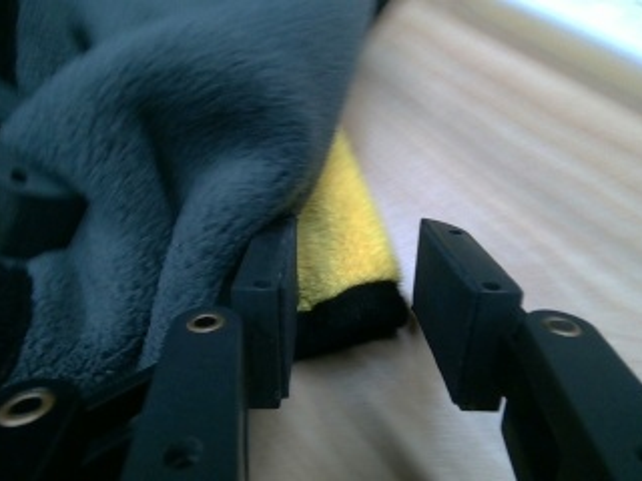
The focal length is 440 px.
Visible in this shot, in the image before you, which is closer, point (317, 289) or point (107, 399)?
point (107, 399)

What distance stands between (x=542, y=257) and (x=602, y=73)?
8.1cm

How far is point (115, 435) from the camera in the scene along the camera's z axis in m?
0.06

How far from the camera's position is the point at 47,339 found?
91 millimetres

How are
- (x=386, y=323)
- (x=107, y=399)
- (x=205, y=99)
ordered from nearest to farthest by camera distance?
(x=107, y=399) < (x=205, y=99) < (x=386, y=323)

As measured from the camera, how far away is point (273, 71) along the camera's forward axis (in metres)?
0.09

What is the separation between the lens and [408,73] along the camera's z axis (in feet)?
0.53

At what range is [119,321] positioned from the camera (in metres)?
0.09

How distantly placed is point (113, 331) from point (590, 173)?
0.14m

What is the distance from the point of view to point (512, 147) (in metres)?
0.14

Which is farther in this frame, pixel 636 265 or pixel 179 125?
pixel 636 265

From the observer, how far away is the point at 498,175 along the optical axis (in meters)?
0.14

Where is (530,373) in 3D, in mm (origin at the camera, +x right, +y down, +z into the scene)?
(31, 20, 64)

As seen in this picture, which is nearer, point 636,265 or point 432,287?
point 432,287

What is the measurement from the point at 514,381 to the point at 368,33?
14.8 cm

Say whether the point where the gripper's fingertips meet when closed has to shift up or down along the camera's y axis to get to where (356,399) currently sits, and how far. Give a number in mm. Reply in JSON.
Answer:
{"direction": "down", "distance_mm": 29}

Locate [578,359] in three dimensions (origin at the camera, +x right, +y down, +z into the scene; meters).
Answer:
(0.037, 0.017, 0.062)

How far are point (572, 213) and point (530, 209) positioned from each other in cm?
1.2

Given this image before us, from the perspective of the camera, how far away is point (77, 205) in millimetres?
100

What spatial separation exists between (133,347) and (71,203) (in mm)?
36

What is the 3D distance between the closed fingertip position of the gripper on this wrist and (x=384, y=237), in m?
0.01

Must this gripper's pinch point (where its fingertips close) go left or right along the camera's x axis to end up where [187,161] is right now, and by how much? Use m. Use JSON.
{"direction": "left", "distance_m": 0.040}

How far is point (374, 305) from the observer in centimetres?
10.5

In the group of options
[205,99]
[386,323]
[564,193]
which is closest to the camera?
[205,99]

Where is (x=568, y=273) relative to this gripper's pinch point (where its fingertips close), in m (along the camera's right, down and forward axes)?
(0.058, 0.000, 0.005)

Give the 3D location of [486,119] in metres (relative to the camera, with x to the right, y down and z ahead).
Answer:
(0.056, -0.041, 0.147)

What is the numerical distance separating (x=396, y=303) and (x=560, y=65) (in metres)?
0.12
